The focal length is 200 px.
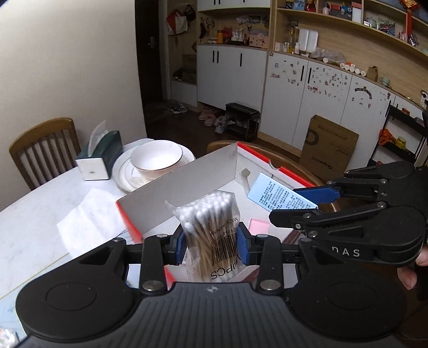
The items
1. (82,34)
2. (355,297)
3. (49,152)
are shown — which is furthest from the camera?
(49,152)

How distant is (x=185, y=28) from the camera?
7.416ft

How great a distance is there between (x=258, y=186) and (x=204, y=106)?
2644 mm

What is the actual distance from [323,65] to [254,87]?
779 millimetres

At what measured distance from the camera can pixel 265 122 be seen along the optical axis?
2.01 metres

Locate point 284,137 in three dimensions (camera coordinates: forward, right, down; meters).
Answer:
(1.921, 0.743, -0.422)

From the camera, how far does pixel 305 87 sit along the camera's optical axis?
1.51 meters

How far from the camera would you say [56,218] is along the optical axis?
1.232ft

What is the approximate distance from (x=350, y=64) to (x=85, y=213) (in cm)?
201.3

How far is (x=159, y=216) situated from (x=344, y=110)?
1685 millimetres

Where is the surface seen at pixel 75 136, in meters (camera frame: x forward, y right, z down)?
(0.900, -0.744, -0.229)

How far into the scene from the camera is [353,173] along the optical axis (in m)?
0.17

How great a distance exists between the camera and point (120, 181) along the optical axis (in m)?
0.42

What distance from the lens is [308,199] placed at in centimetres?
19.5

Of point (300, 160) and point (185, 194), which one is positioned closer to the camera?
point (185, 194)

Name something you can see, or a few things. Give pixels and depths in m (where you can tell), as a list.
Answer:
- white napkin (91,216): 0.385 m
- carton (278,196): 0.191 m
- red-and-white cardboard box (187,182): 0.384 m
- marble table (40,220)
- pink slip (258,225): 0.388 m
- green tissue box (100,158): 0.440 m

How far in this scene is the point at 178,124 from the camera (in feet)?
8.05

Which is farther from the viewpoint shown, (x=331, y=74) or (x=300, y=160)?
(x=300, y=160)
